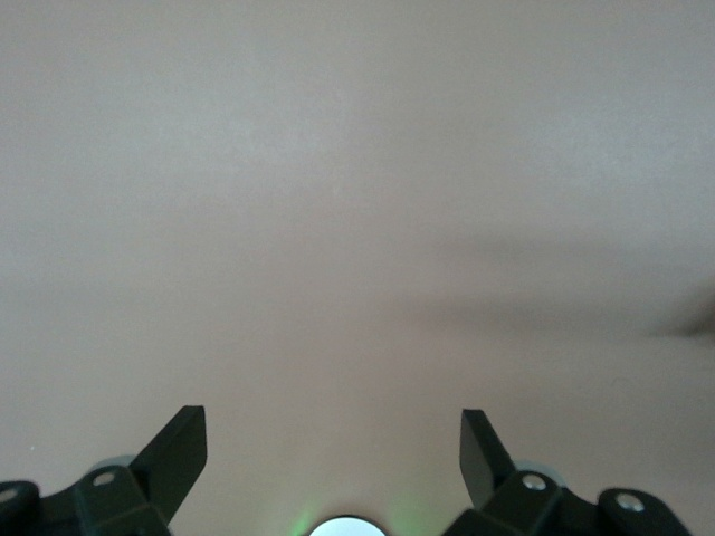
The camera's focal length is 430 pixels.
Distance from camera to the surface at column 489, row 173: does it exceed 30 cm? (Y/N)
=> Y
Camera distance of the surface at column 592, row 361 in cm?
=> about 61 cm
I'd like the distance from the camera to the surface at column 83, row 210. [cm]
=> about 61 cm
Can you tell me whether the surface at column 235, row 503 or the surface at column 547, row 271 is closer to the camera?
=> the surface at column 547, row 271
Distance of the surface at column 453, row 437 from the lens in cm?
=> about 65 cm
